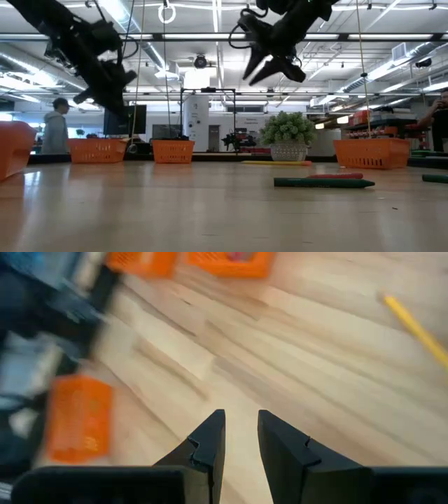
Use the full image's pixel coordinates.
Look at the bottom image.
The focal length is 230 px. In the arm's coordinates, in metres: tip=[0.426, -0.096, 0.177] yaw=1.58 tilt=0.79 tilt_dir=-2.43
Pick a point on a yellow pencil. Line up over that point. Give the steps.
Yellow pencil: pixel (416, 329)
Going straight down, the gripper lands at: (317, 423)
Error right in the image ≈ 0.098 m
Error up in the image ≈ 0.087 m
Image right, in the arm's axes = (cos(yaw), sin(yaw)) = (cos(1.58), sin(1.58)) = (-0.009, 1.000)
Image up, in the arm's axes = (-sin(yaw), cos(yaw)) = (-1.000, -0.009)
Move = error right × image right + error up × image up = 0.098 × (-0.009, 1.000) + 0.087 × (-1.000, -0.009) = (-0.088, 0.097) m
Goal = tip + move = (0.426, -0.096) + (-0.088, 0.097) = (0.338, 0.001) m
Distance to move = √((-0.088)² + 0.097²) = 0.131 m
Lined up before moving (within 0.02 m)? 0.131 ≥ 0.02, so no
